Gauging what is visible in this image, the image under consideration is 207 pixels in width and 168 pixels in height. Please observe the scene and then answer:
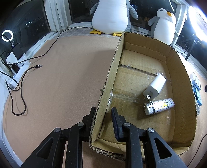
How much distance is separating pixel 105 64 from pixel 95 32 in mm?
227

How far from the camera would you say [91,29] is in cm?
34.0

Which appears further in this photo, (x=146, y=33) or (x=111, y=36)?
(x=146, y=33)

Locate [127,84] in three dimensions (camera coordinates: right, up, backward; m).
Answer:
(0.049, 0.006, -0.159)

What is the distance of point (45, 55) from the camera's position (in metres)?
0.233

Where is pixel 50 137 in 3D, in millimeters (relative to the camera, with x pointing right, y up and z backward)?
(-51, -47, -52)

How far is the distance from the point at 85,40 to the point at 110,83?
24.9 cm

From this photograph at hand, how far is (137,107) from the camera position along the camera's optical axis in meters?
0.133

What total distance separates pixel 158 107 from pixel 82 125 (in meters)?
0.126

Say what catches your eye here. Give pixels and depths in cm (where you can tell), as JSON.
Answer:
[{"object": "power strip", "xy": [18, 75]}, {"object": "black cable", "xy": [21, 90]}, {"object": "white charger", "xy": [154, 86], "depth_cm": 11.5}, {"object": "patterned lighter", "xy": [159, 106], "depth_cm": 11.6}, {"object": "open cardboard box", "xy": [181, 82]}]

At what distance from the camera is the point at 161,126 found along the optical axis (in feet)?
0.365

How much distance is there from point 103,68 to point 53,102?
0.449ft

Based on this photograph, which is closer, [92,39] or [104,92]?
[104,92]

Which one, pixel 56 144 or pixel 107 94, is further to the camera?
pixel 107 94

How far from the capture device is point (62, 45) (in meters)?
0.260

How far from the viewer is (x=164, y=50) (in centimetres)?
17.2

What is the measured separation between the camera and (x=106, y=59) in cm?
20.3

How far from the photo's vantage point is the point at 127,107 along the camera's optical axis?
0.442ft
